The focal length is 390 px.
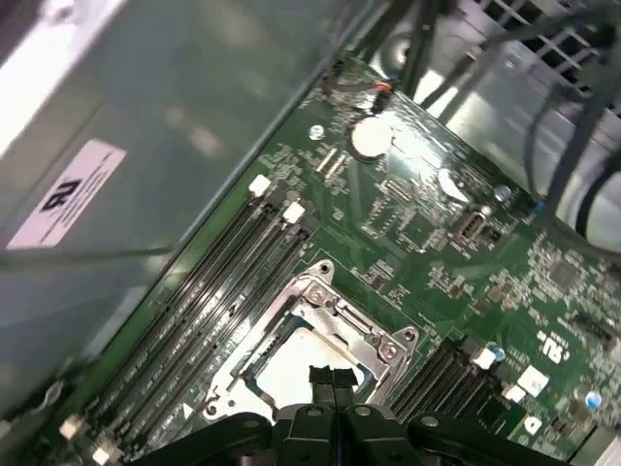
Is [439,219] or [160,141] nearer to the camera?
[160,141]

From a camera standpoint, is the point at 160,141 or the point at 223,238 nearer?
the point at 160,141

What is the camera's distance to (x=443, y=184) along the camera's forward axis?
0.200 meters

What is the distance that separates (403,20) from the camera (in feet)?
0.703

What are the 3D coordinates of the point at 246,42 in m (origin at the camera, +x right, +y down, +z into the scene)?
(-0.019, -0.057, 0.112)

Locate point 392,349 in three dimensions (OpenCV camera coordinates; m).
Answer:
(0.041, 0.056, 0.193)

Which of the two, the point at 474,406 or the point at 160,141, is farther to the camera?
the point at 474,406

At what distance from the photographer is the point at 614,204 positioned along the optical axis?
214mm

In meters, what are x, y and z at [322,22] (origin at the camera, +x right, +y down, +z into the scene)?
(0.005, -0.088, 0.155)

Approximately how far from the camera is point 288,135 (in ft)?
0.653

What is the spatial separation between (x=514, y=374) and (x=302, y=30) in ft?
0.641

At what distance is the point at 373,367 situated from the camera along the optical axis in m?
0.194

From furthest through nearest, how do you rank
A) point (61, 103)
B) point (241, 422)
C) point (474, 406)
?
point (474, 406) → point (241, 422) → point (61, 103)

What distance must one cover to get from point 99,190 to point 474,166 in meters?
0.173

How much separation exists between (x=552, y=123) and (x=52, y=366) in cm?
28.2

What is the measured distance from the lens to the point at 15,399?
157 millimetres

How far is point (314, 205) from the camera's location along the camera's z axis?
7.86 inches

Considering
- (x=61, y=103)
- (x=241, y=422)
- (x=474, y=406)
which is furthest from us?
(x=474, y=406)

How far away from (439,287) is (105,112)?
17.2 centimetres

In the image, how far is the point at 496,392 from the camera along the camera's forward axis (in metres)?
0.190

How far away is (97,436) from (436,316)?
0.589 feet

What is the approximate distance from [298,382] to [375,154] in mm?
121

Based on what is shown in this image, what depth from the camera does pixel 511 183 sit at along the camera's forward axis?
200 mm
